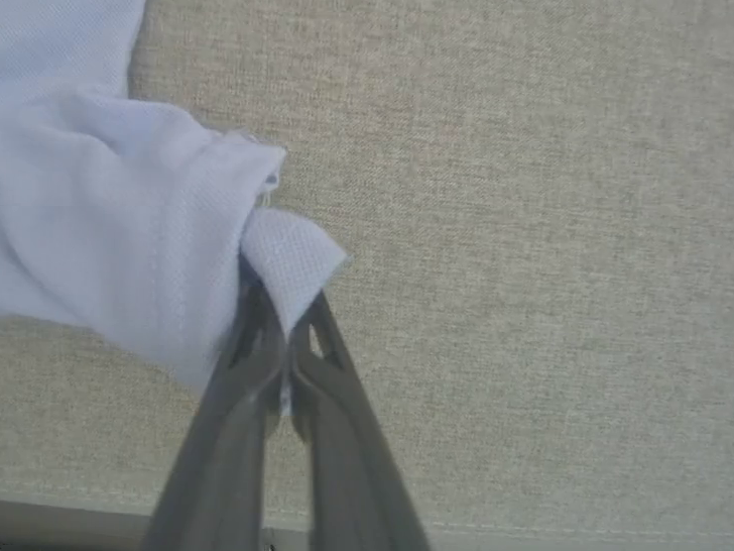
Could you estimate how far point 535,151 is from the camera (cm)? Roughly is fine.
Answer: Roughly 17 cm from the viewpoint.
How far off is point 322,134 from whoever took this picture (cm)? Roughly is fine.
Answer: It's roughly 15 cm from the lens.
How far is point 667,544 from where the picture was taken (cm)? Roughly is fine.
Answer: 19 cm or so.
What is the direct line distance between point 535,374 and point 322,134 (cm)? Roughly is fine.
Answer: Somewhere around 10 cm.
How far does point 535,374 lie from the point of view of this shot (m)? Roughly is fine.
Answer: Estimated at 0.18 m.
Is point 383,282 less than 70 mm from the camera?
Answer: no
